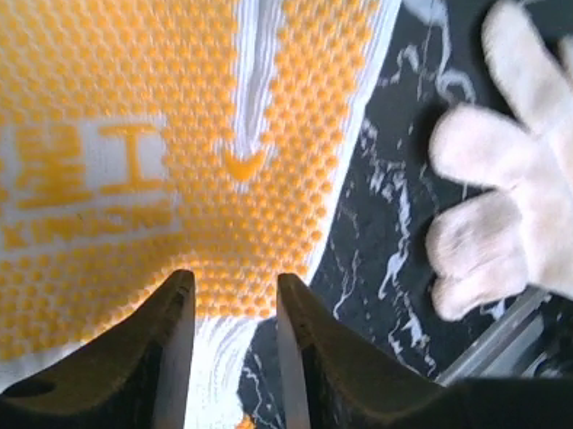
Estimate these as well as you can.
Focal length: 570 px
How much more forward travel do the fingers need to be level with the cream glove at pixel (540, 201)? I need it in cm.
10.2 centimetres.
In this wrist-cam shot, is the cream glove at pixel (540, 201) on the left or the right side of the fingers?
Right.
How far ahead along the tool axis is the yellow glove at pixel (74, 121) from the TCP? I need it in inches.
1.0 inches.
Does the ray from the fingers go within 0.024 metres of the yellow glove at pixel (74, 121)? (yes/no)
No.
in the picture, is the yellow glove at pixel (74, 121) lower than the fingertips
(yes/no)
No.
